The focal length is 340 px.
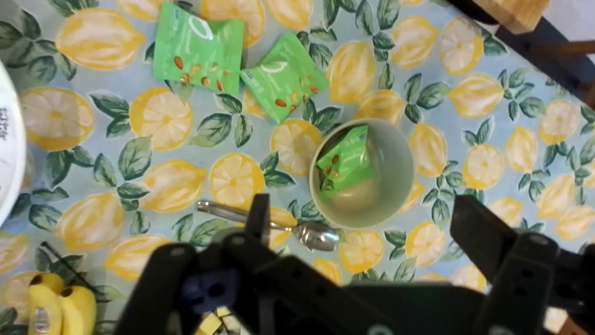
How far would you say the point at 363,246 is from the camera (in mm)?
533

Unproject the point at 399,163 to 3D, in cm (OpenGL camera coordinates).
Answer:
(13.7, 0.6, -46.4)

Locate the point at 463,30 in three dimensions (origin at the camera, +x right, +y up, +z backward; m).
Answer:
(0.237, 0.199, -0.492)

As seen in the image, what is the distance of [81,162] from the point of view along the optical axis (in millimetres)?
414

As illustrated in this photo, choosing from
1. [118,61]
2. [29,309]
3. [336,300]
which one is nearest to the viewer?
[336,300]

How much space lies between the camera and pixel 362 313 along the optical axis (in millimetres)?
75

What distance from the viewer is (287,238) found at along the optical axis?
499 millimetres

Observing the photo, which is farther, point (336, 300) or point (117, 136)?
point (117, 136)

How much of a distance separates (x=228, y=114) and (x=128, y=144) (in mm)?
127

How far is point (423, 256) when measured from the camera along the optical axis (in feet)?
1.853

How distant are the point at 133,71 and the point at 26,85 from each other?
112 mm

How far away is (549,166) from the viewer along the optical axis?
58.6 cm

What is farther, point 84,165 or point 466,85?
point 466,85

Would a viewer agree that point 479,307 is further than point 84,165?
No

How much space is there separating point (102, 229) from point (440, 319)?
45.4 centimetres

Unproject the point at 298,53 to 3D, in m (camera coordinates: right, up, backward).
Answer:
(0.000, 0.148, -0.439)

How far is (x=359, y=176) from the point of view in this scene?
481 millimetres

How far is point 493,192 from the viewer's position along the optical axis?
57.1 centimetres

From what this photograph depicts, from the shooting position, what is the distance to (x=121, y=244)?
1.460ft

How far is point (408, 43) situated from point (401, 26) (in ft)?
0.083

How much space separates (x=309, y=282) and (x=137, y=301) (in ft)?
0.146

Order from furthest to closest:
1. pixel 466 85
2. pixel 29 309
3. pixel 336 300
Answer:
pixel 466 85 → pixel 29 309 → pixel 336 300

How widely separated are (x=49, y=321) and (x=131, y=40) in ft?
1.140
